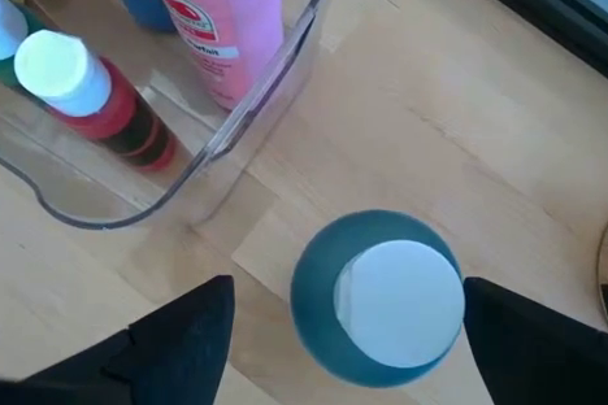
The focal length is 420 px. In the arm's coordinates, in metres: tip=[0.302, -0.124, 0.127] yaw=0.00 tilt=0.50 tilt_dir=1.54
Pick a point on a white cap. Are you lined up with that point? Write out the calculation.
White cap: at (381, 300)
Going straight down, the gripper lands at: (354, 295)
Error right in the image: about 0.004 m
Error up in the image: about -0.001 m
Image right, in the arm's axes = (cos(yaw), sin(yaw)) = (cos(0.00), sin(0.00)) = (1.000, 0.000)
Image up, in the arm's axes = (-sin(yaw), cos(yaw)) = (0.000, 1.000)
Move = error right * image right + error up * image up = 0.004 * (1.000, 0.000) + (-0.001) * (0.000, 1.000) = (0.004, -0.001) m
Target = tip + move = (0.302, -0.124) + (0.004, -0.001) = (0.306, -0.125) m
Length of the move = sqrt(0.004^2 + (-0.001)^2) = 0.004 m
Lined up (within 0.02 m)? 0.004 < 0.02, so yes
